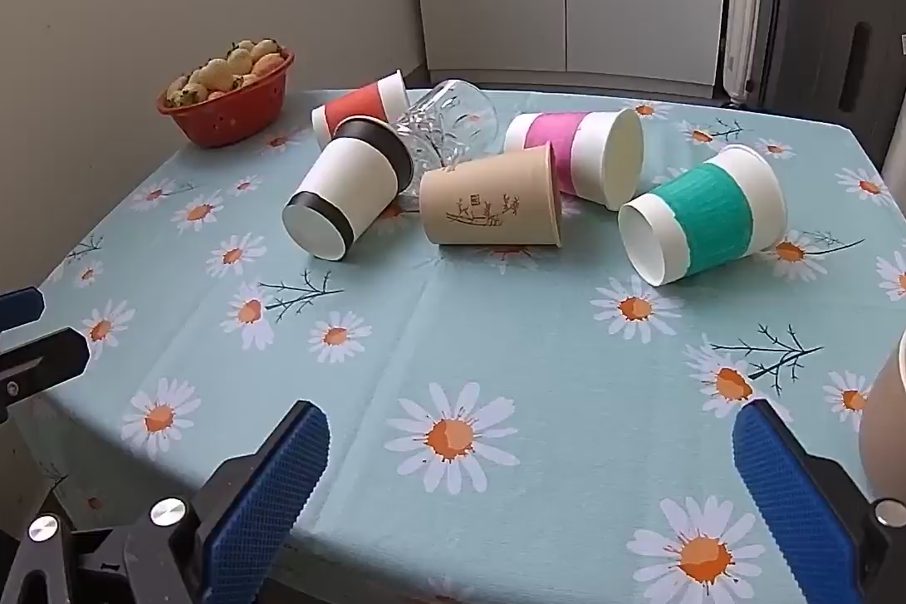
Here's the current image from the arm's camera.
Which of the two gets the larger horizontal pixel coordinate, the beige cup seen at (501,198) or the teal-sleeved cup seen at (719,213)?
The teal-sleeved cup
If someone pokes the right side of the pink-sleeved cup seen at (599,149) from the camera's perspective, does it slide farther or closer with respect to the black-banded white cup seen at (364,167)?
Closer
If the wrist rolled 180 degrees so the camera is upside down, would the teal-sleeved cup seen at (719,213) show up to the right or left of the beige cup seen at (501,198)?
Left
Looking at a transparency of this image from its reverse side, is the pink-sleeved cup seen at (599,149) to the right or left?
Left
